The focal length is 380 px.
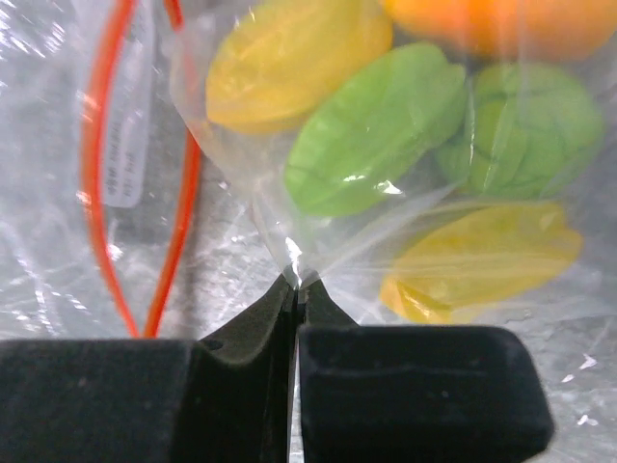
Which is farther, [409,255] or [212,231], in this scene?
[212,231]

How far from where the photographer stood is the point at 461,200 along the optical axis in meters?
0.22

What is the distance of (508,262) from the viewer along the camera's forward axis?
0.22m

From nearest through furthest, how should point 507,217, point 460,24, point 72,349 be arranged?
point 72,349, point 460,24, point 507,217

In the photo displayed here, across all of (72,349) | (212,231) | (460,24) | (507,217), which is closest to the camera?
(72,349)

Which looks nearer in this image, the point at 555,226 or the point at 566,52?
the point at 566,52

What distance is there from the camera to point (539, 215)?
0.719ft

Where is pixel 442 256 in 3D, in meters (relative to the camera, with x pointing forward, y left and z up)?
(0.225, -0.075, -0.016)

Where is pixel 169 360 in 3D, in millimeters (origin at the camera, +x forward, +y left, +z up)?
(33, 13, -11)

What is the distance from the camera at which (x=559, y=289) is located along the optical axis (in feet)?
0.76

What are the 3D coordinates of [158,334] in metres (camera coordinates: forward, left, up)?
(0.269, 0.112, -0.075)

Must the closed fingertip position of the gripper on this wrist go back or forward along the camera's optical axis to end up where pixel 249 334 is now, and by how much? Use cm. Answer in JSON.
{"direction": "back", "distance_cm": 6.7}

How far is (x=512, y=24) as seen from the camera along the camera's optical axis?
0.622ft

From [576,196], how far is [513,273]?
0.06 metres

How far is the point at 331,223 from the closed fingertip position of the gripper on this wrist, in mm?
85

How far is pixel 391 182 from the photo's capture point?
8.08 inches

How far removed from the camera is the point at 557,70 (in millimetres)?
203

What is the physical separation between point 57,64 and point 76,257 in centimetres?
12.8

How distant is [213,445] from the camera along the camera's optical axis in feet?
0.14

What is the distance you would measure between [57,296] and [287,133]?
0.686ft

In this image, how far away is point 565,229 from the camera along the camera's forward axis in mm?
223

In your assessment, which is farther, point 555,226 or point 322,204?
point 555,226

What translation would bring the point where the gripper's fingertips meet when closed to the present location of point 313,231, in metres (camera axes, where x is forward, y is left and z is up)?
(0.085, -0.002, 0.015)

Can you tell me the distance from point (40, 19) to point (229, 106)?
0.14m

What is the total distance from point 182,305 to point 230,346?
206 millimetres

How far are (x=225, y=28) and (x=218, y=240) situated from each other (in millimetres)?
130

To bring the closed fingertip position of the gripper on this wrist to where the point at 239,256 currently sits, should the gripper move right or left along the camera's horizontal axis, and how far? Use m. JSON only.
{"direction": "left", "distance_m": 0.047}
